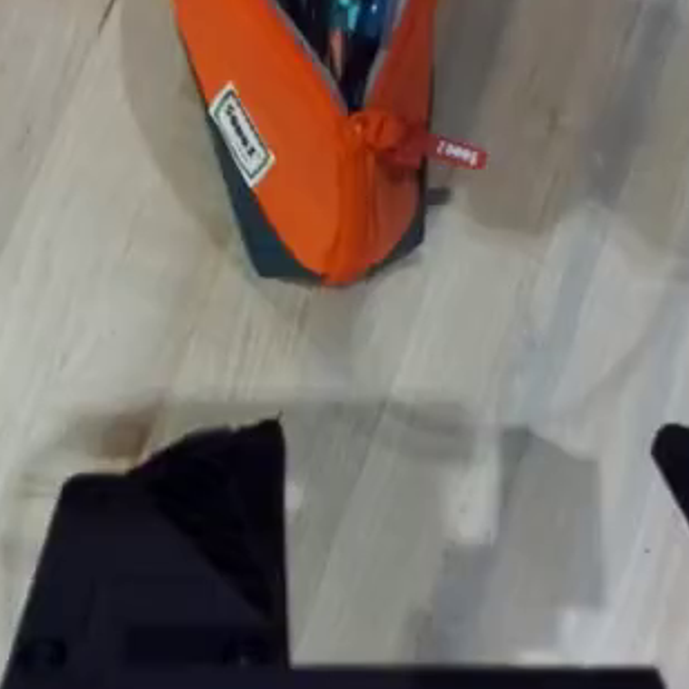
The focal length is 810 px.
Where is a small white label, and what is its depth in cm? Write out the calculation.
Location: (246, 148)
Edges: (218, 95), (263, 174)
Span in the image = sqrt((263 - 218)^2 + (174 - 95)^2) = 91 px
Physical span: about 3.7 cm
Depth = focal length * physical span / span in the image = 810 * 3.7 / 91 = 32.9 cm
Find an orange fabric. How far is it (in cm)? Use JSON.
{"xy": [335, 195], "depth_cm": 29.7}
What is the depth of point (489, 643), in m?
0.345
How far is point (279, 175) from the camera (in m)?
0.316
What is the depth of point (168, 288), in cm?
36.1
